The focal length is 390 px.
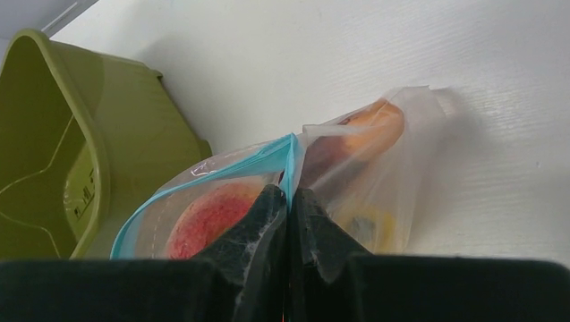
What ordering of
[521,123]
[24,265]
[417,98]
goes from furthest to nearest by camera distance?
[417,98] > [521,123] > [24,265]

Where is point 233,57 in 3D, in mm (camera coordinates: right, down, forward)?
(-63, -128, 475)

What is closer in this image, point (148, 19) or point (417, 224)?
point (417, 224)

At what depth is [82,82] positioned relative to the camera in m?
0.413

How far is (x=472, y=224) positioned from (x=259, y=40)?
11.81 inches

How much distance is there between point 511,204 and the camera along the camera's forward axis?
0.305 m

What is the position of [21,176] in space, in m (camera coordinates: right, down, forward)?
(-0.425, 0.025, 0.631)

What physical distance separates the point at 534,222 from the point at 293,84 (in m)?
0.261

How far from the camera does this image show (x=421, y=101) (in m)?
0.337

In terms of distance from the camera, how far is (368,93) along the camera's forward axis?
0.372 m

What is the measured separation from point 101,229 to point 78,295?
0.396 m

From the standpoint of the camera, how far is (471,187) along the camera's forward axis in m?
0.322

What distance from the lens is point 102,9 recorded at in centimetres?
64.3

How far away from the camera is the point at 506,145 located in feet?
0.999

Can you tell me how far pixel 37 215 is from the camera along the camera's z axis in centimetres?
66.1

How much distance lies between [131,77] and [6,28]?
0.473m

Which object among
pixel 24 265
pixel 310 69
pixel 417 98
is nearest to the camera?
pixel 24 265

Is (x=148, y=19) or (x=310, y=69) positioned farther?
(x=148, y=19)

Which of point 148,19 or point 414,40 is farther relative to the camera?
point 148,19

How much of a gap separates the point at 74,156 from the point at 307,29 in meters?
0.474

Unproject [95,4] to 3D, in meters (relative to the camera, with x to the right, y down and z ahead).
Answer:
(-0.326, -0.270, 0.657)

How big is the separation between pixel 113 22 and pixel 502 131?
1.949 ft

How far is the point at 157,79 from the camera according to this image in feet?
1.742
